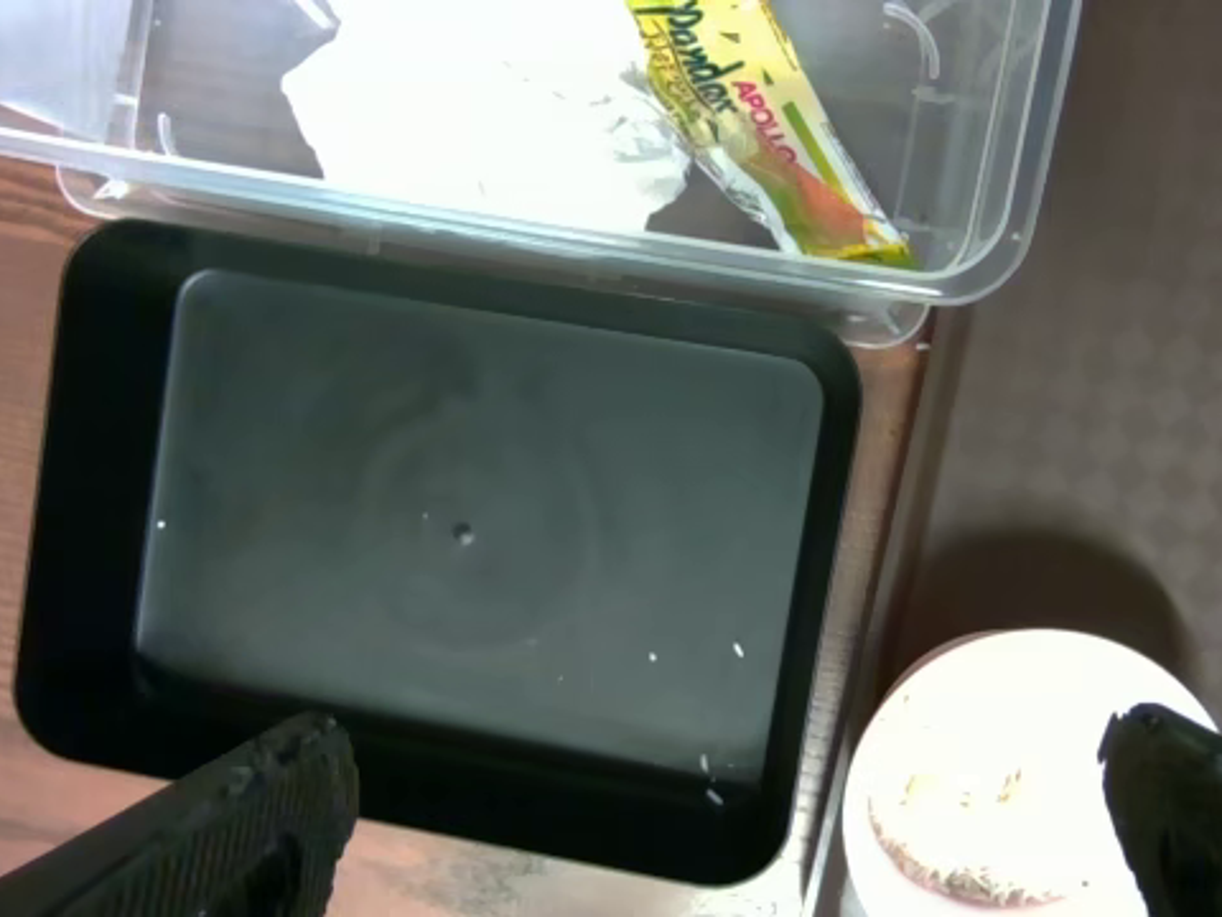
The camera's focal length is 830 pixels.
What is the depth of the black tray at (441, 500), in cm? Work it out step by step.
Actual size ≈ 27.5 cm
Opposite edges: (41, 482), (822, 613)
Size in pixels = sqrt((822 - 41)^2 + (613 - 482)^2) = 792 px
Depth = focal length * actual size / size in pixels = 830 * 27.5 / 792 = 28.8 cm
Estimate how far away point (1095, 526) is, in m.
0.293
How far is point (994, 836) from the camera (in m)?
0.283
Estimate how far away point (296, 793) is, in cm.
8.7
